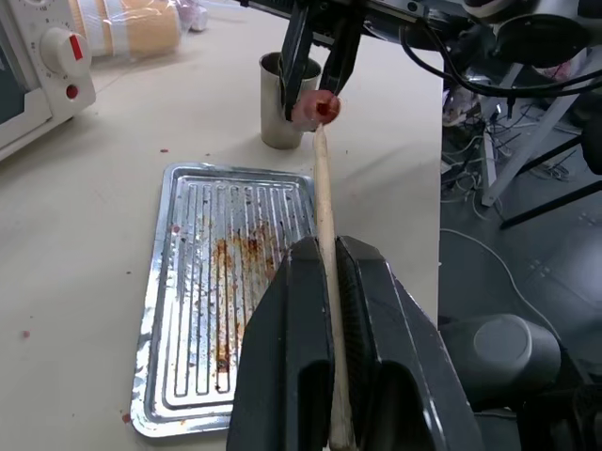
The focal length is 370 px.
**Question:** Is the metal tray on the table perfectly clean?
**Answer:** No, it has brown stains.

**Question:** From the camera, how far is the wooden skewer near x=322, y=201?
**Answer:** Around 11.1 cm.

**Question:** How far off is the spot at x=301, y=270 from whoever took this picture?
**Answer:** Around 7.6 cm.

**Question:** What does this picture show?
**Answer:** A black gripper holds a wooden skewer whose tip meets a reddish piece of food held by another gripper, above a table with a stained metal tray and a metal cup.

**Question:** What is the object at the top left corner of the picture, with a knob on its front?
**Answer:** It is a white appliance that looks like a toaster oven.

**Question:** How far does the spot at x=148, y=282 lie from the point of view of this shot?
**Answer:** Around 24.6 cm.

